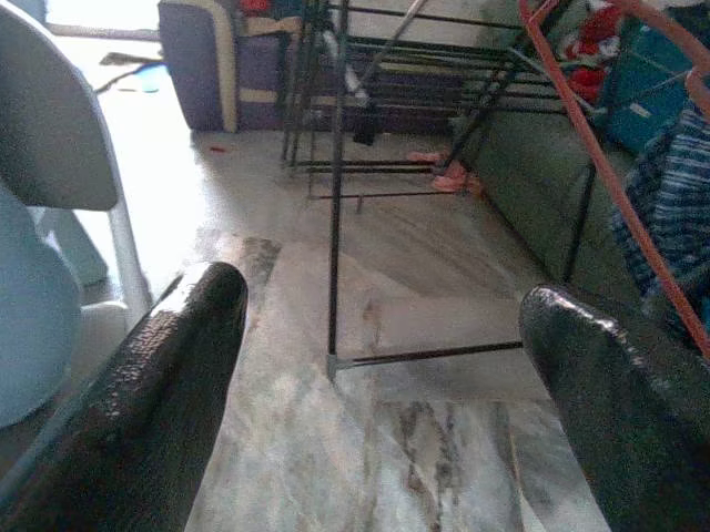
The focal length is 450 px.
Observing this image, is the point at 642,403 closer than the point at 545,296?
Yes

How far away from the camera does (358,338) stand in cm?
104.5

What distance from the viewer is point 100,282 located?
1.03 metres

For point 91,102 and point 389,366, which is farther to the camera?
point 389,366

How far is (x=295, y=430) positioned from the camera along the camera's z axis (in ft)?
2.84

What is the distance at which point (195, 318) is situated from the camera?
0.243ft

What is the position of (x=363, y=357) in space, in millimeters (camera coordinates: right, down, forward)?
(11, 204, 1011)

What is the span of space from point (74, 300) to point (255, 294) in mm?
674

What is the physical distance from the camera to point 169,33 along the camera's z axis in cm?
131.1

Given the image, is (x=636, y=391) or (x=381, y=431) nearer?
(x=636, y=391)

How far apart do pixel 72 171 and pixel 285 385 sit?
64.0 cm

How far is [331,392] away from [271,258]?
41.3cm

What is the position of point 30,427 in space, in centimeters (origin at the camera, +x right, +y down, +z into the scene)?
(-31.0, 15.3, 42.6)

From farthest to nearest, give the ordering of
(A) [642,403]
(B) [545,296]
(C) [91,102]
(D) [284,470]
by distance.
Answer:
(D) [284,470] > (C) [91,102] > (B) [545,296] > (A) [642,403]

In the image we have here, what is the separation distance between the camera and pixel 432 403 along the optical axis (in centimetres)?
95.5

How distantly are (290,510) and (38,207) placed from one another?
2.038 feet

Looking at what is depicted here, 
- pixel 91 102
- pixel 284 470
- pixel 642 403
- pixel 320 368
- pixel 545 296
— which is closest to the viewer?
pixel 642 403

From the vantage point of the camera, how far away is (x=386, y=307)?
1127 mm

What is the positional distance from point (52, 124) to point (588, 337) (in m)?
0.44

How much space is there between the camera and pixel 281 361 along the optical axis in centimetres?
96.9

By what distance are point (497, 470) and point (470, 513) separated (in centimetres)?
10.6

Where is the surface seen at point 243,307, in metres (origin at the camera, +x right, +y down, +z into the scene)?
(-0.025, 0.009, 0.099)

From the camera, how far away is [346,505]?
2.574ft
